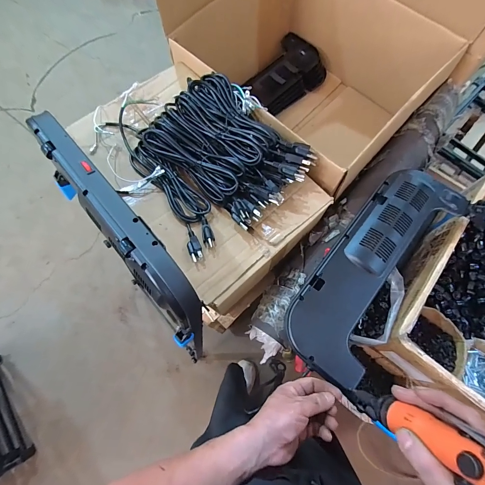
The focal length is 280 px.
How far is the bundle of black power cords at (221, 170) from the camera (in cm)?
59.7
